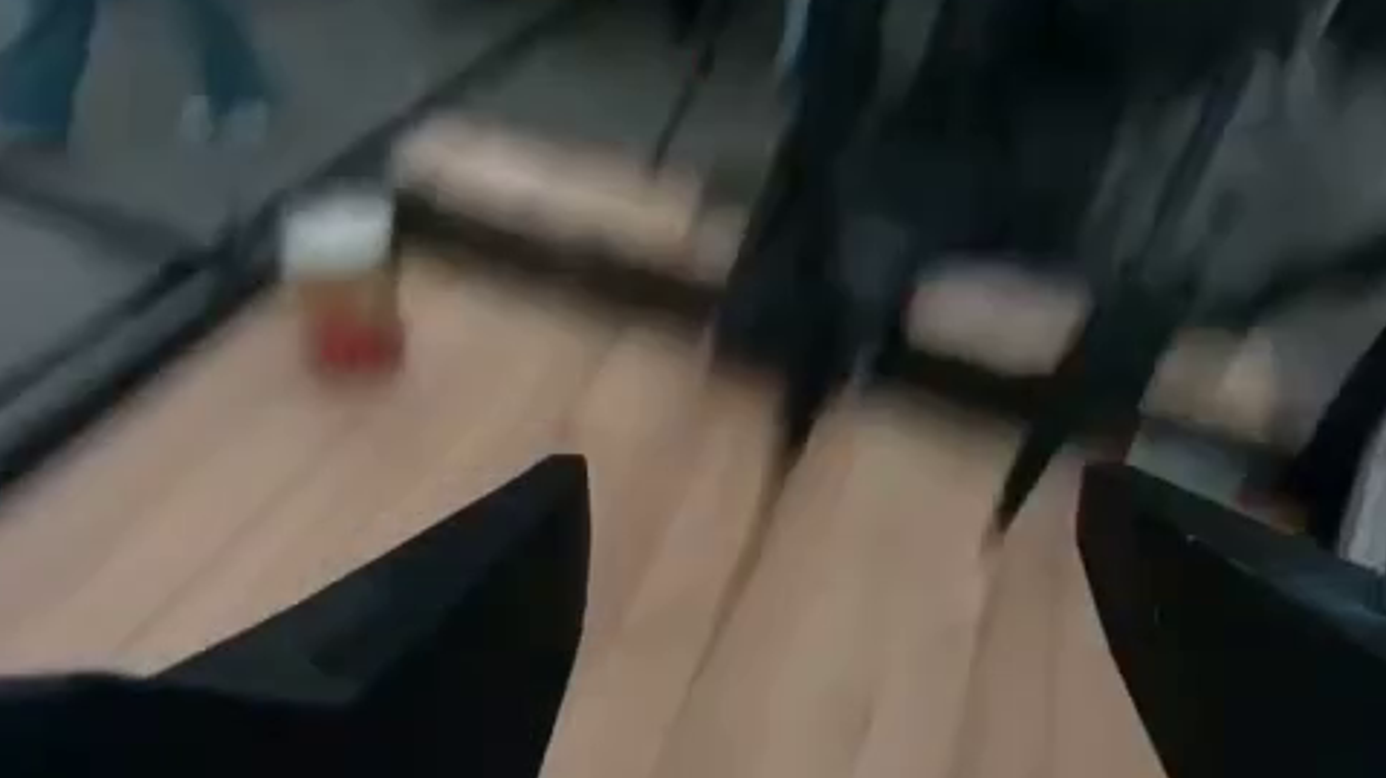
[request] Looking at this picture, how long is the placed can seen at <339, 227> in mm? Digits only.
[reply] 118
[request] How much distance separates the camera from the placed can seen at <339, 227> in mm? Digits only.
[reply] 581
